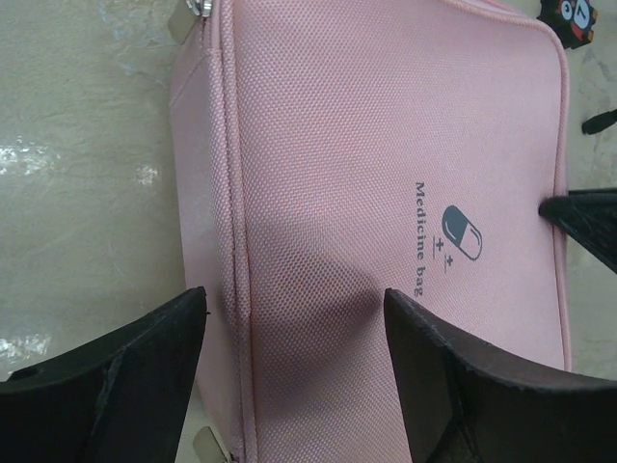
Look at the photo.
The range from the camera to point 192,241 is 16 cm.
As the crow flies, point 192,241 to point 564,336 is 24 cm.
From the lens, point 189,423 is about 22 cm away.
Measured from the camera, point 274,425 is 14 cm away.
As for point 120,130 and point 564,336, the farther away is point 564,336.
